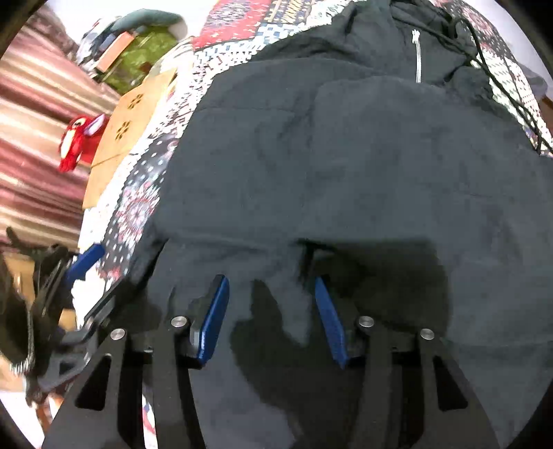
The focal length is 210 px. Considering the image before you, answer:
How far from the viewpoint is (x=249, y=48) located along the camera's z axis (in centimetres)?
27.2

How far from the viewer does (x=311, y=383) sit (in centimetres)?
11.1

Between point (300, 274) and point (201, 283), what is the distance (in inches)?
3.37

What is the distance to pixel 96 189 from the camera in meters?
0.528

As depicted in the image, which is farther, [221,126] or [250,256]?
[221,126]

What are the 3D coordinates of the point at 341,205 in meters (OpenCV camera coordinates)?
(0.050, -0.016, 0.142)

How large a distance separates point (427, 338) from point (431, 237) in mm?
82

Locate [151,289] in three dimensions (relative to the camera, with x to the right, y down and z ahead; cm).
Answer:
(-12.8, 6.5, 19.8)

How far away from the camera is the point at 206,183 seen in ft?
0.614

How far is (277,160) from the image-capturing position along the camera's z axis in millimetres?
171

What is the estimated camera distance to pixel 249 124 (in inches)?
7.34

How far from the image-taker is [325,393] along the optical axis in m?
0.105

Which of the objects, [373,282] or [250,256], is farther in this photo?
[250,256]

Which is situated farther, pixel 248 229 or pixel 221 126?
pixel 221 126

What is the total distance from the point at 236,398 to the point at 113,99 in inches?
71.50

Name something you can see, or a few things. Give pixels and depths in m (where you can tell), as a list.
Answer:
- short zip (418, 58)
- black hoodie (345, 165): 0.144 m
- sleeve (397, 138): 0.129 m
- drawstring (501, 86)

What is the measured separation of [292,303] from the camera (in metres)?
0.139

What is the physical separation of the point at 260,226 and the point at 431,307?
138mm
